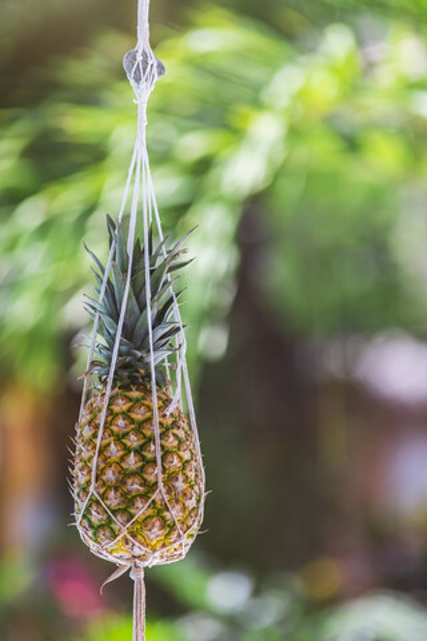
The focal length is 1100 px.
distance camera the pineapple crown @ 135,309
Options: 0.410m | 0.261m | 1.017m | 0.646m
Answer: 1.017m
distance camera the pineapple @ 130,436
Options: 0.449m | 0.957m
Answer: 0.957m
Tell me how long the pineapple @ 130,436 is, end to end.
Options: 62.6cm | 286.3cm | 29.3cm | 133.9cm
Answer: 29.3cm
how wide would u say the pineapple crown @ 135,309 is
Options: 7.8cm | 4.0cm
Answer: 7.8cm
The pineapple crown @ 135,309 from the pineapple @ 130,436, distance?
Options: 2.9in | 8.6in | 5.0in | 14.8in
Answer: 5.0in
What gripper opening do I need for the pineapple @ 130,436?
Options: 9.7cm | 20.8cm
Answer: 9.7cm
